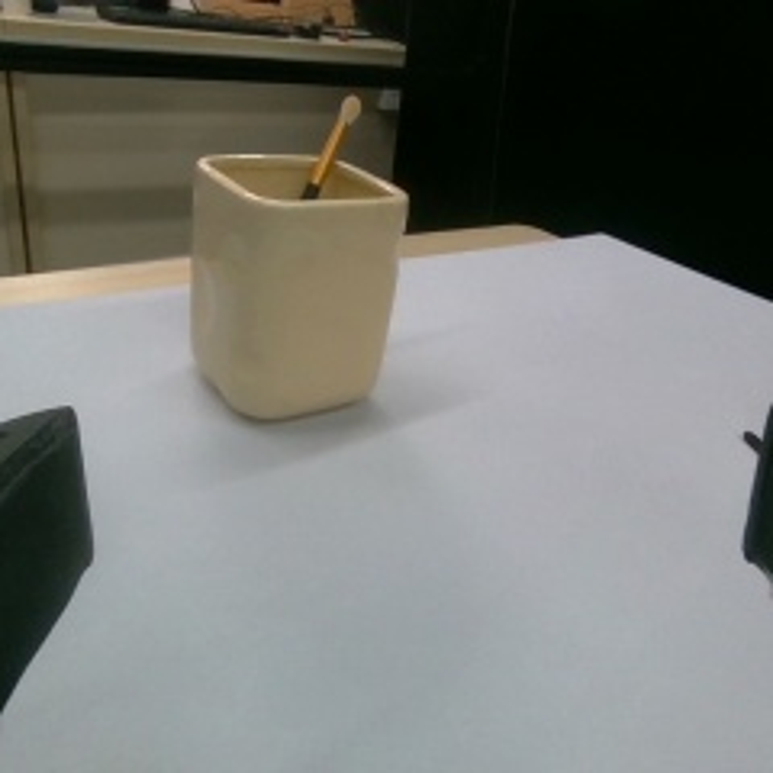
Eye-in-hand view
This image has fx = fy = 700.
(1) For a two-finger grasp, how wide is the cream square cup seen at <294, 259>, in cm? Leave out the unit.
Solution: 9.5
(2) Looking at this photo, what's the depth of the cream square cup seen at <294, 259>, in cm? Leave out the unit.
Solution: 28.9
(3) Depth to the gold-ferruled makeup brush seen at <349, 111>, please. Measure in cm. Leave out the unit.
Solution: 35.3
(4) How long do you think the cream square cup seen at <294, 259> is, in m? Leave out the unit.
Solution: 0.137
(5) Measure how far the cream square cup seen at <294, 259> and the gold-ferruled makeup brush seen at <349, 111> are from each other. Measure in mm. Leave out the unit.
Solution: 111
